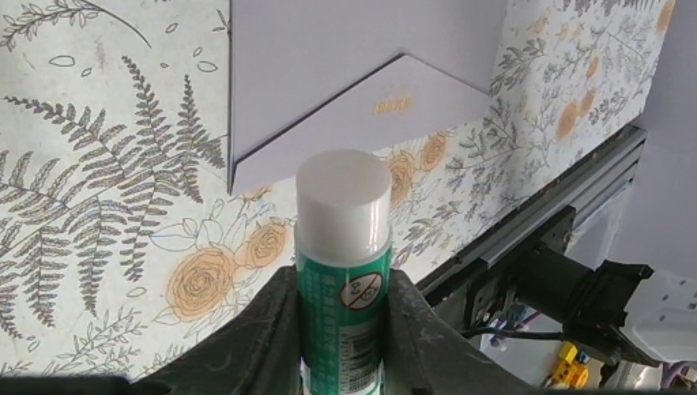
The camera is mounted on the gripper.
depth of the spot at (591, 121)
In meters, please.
It's 0.610 meters away.
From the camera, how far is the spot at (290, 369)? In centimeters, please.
11.1 centimeters or so.
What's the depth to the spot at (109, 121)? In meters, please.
The camera is 0.224 meters from the spot at (109, 121).
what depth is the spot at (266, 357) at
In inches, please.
3.5 inches or so.
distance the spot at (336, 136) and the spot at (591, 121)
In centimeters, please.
About 39.1 centimeters.
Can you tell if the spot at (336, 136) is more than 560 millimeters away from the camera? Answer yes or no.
No
